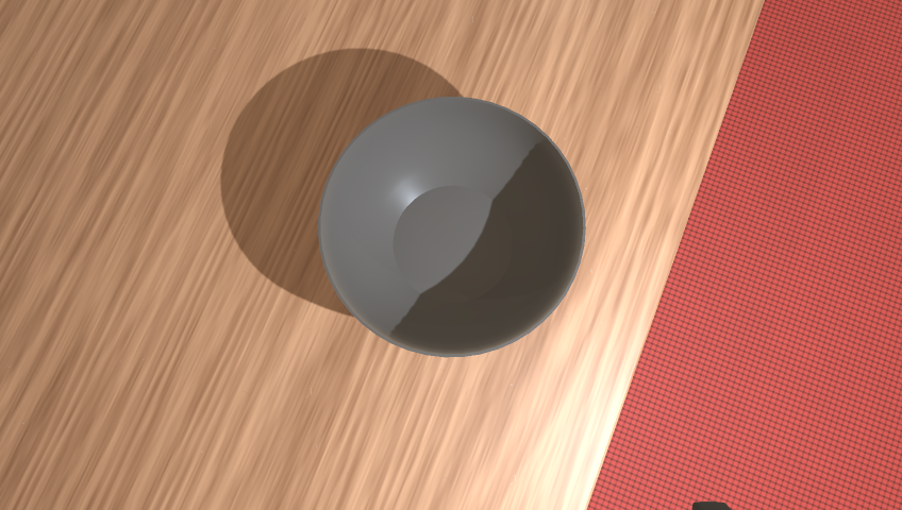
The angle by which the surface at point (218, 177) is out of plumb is 90°.
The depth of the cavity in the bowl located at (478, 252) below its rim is 7.2 cm.
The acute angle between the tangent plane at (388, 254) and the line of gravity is 54°.
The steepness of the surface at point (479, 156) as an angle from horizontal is 46°.
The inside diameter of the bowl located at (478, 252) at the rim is 17.7 cm.
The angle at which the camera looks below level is 80°.
